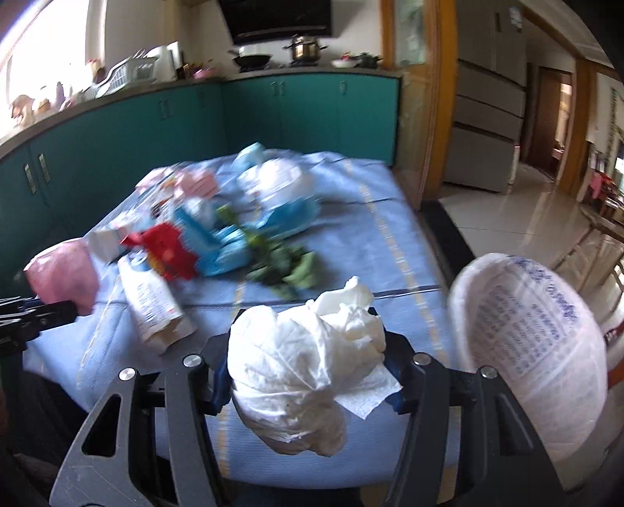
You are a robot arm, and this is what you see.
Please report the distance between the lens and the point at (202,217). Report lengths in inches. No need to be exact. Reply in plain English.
Somewhere near 9 inches.
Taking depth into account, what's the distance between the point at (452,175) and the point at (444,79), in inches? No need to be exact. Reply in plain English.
approx 32 inches
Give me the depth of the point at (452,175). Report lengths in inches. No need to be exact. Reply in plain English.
That's 59 inches.
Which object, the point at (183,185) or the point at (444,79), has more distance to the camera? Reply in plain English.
The point at (444,79) is more distant.
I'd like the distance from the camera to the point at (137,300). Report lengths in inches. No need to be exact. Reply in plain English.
Somewhere near 7 inches.
